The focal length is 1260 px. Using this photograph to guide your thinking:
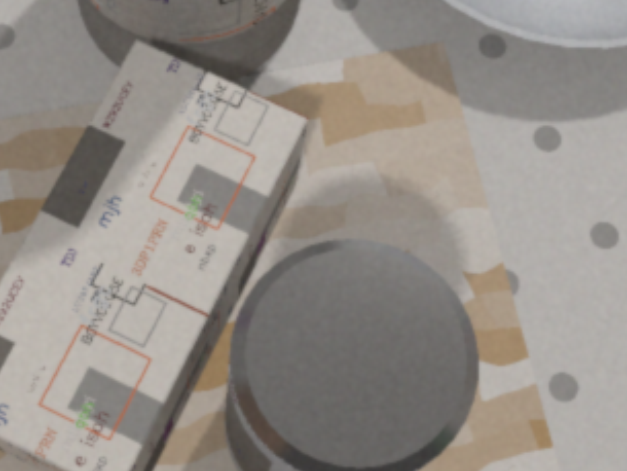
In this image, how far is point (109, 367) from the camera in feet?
1.234

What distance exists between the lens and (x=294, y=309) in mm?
332

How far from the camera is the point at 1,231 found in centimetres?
45.8

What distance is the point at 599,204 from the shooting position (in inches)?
18.95

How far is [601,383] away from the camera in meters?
0.461

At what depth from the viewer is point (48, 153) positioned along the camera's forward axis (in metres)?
0.468

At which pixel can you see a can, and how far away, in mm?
(346,377), 328 mm

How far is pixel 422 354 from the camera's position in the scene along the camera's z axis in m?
0.331
